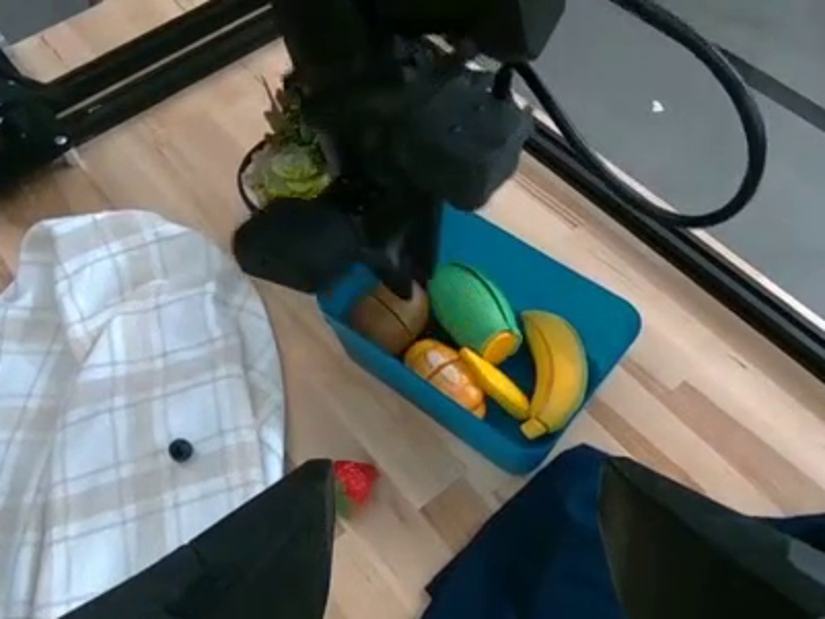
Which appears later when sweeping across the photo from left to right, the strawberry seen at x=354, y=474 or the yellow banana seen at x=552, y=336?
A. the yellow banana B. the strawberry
A.
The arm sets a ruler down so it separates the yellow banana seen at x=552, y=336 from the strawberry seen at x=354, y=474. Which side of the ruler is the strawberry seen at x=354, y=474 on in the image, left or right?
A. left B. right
A.
